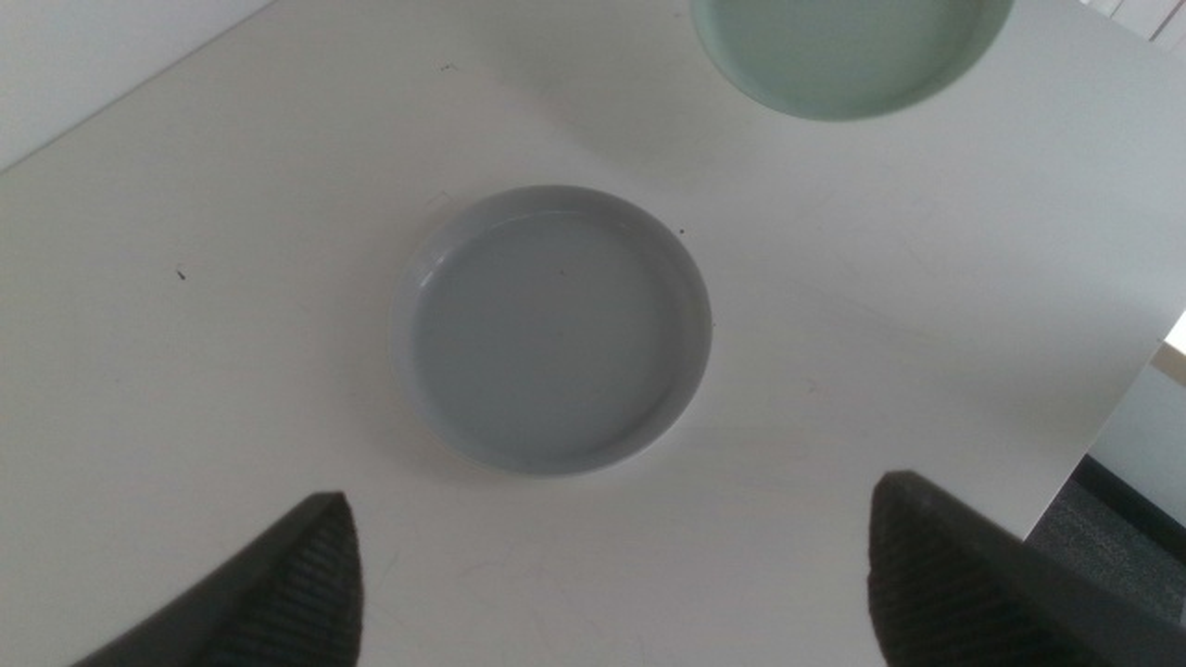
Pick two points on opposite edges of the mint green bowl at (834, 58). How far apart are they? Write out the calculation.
Physical size ≈ 14.2 cm
Opposite edges: (712, 60), (977, 60)
Size in the image = 977 − 712 = 265 px
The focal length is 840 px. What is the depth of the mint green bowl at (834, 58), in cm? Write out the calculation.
Distance = focal length × physical size / size in the image = 840 × 14.2 / 265 = 45.0 cm
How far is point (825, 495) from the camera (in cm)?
47.0
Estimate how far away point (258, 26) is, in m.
0.641
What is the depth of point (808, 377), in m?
0.506
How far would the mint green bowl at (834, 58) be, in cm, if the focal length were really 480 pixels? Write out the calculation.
Distance = focal length × physical size / size in the image = 480 × 14.2 / 265 = 25.7 cm
